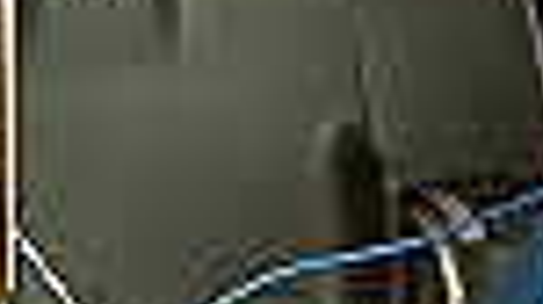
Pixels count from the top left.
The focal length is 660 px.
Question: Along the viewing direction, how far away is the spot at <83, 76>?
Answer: 42.0 cm

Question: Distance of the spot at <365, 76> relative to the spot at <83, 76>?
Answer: 20.5 cm

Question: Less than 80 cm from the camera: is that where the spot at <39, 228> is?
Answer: yes

